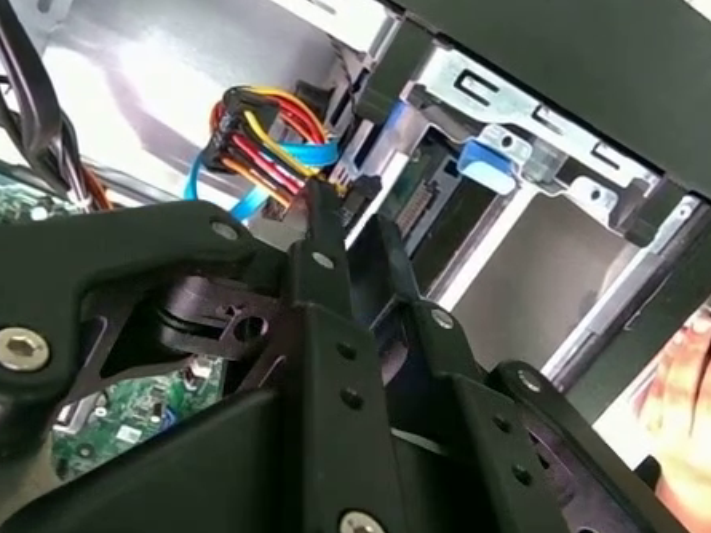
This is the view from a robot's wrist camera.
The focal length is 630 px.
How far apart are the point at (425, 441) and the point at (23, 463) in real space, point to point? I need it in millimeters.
57 mm
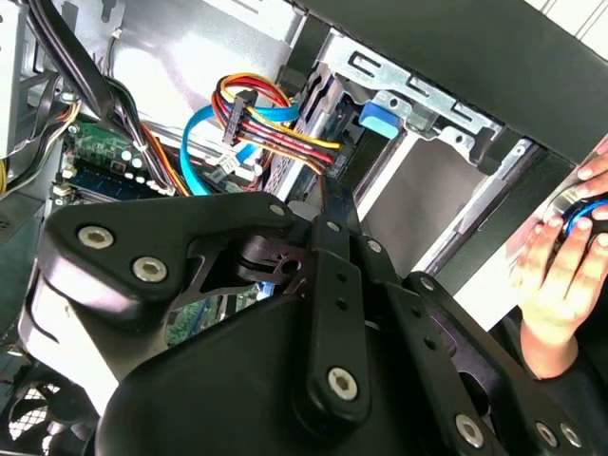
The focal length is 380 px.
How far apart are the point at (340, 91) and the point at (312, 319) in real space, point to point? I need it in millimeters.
124 mm
